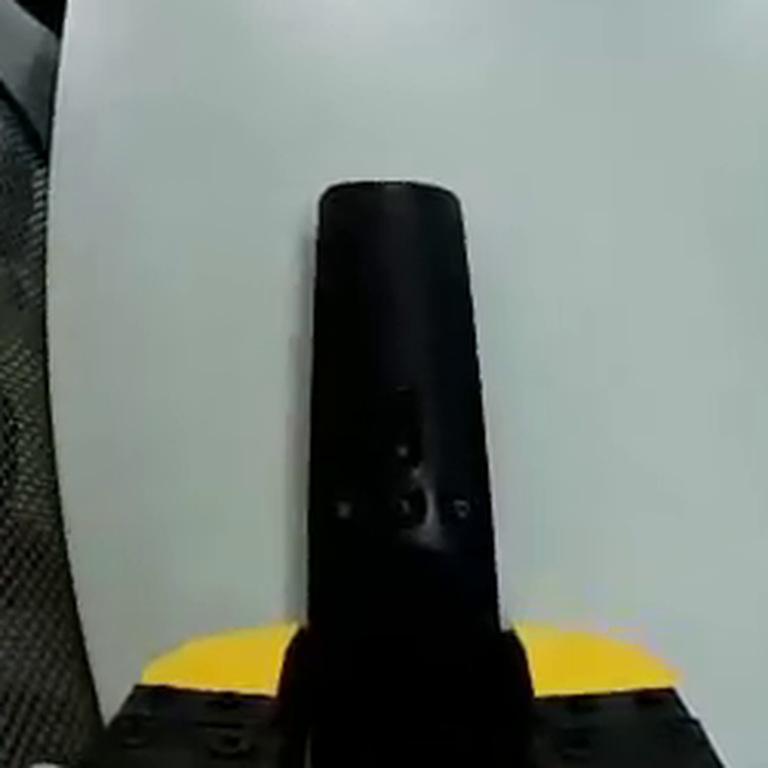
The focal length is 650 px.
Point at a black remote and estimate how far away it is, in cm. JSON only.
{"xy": [416, 662], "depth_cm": 10.9}
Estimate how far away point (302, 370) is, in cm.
15.5
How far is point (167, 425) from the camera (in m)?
0.15
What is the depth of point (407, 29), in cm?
22.1
